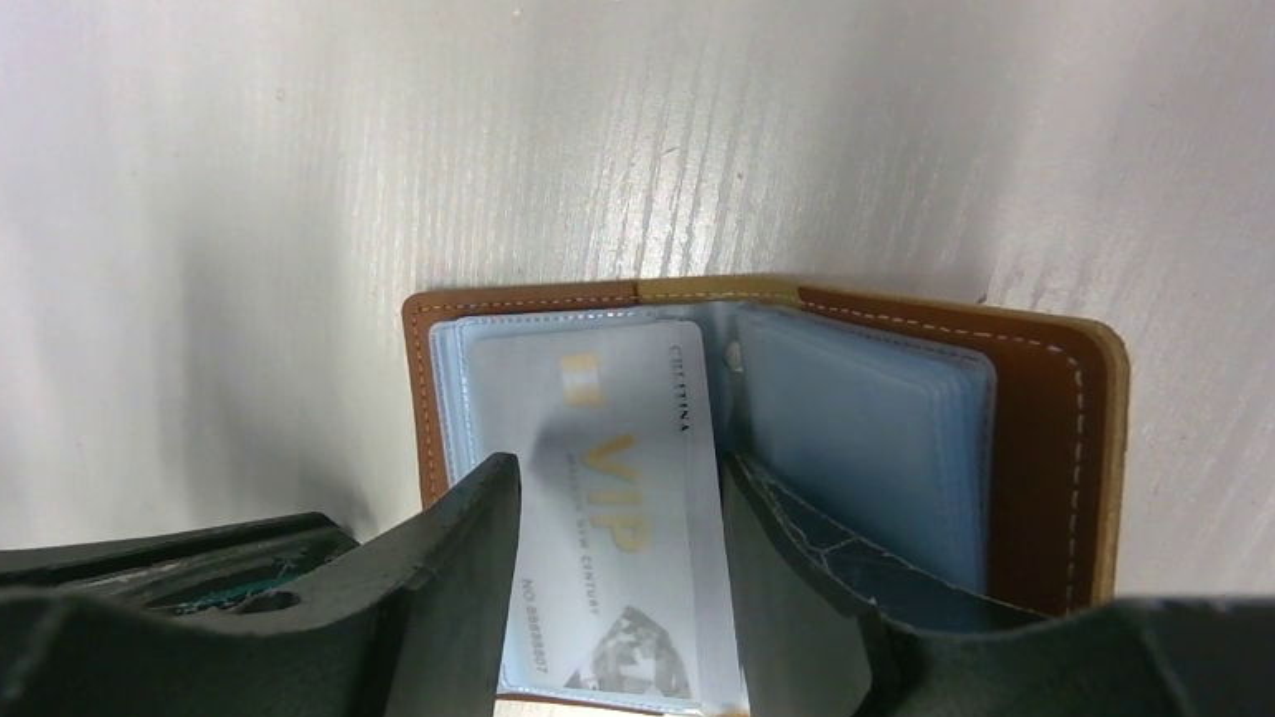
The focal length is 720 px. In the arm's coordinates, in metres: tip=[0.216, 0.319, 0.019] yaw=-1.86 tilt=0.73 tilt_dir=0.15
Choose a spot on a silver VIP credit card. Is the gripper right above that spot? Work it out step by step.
Silver VIP credit card: pixel (590, 401)
Going straight down, the gripper lands at: (619, 463)
Offset right in the picture ~ -0.006 m
Offset up in the picture ~ 0.013 m
Picture right, in the arm's axes = (cos(yaw), sin(yaw)) = (cos(-1.86), sin(-1.86)) = (-0.285, -0.958)
Picture up, in the arm's axes = (-sin(yaw), cos(yaw)) = (0.958, -0.285)
Move = offset right * picture right + offset up * picture up = -0.006 * (-0.285, -0.958) + 0.013 * (0.958, -0.285) = (0.014, 0.002) m
Target = tip + move = (0.216, 0.319) + (0.014, 0.002) = (0.230, 0.321) m
Length of the move = sqrt(0.014**2 + 0.002**2) = 0.014 m
Lined up (within 0.02 m)? 0.014 < 0.02, so yes
